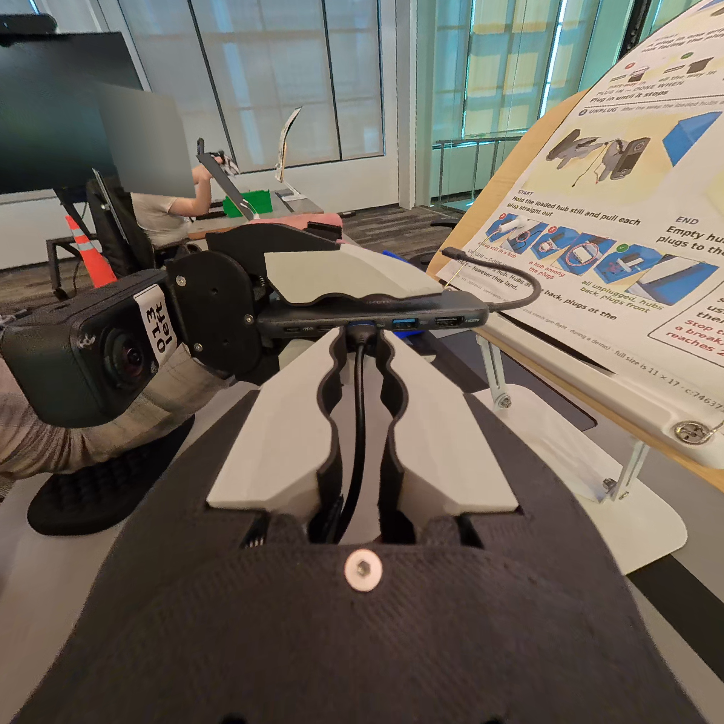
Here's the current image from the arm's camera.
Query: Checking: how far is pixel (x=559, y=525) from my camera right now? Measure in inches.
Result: 2.4
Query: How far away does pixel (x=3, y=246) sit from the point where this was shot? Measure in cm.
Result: 367.1
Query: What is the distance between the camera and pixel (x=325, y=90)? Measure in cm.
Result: 416.4
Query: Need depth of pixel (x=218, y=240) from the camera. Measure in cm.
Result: 15.8
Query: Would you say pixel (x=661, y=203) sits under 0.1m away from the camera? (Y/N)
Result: N.
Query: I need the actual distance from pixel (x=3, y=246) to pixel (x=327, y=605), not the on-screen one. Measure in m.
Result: 5.821
